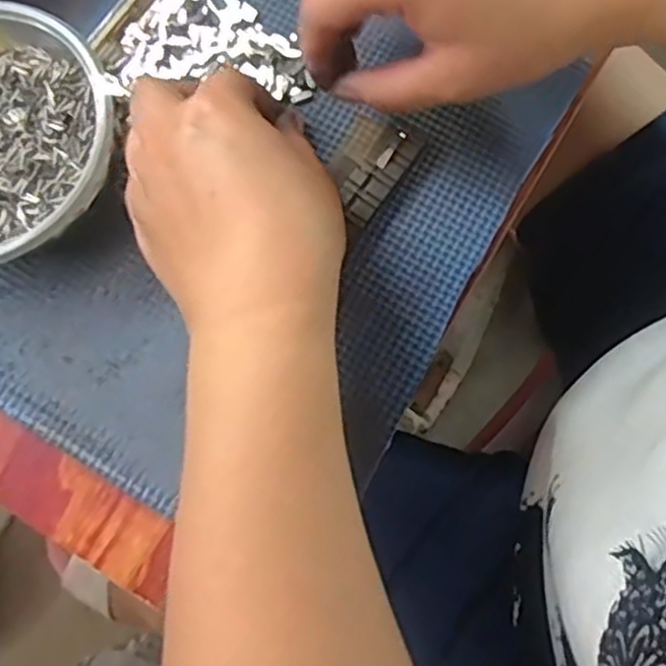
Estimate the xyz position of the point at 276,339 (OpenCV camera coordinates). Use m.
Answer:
(-0.017, 0.002, 0.240)

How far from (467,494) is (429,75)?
301 mm

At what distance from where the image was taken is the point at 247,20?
0.348m

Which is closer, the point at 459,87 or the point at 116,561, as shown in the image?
the point at 459,87

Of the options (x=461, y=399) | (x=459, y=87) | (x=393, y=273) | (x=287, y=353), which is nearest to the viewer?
(x=287, y=353)

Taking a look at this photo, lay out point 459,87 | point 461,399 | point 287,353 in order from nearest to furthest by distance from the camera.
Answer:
point 287,353
point 459,87
point 461,399

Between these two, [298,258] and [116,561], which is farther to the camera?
[116,561]

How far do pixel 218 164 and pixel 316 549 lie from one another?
130 mm

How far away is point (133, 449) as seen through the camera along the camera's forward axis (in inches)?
12.90

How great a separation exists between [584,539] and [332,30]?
8.62 inches

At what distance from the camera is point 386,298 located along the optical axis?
0.318m

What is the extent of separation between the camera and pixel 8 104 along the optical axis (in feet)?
1.092

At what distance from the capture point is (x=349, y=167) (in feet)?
1.086

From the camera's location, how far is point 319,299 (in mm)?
251

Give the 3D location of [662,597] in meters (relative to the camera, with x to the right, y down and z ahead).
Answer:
(0.092, 0.074, 0.201)

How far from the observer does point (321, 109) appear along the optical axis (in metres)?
0.336

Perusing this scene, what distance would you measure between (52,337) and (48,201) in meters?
0.061

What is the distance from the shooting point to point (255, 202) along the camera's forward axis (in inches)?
9.71

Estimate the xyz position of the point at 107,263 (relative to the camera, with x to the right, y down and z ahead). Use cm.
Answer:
(-10.1, -3.3, 34.1)

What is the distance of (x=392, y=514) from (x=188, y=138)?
0.295 m

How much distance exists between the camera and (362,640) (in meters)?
0.250

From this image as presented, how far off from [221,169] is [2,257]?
4.35 inches

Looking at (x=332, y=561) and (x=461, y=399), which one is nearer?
(x=332, y=561)
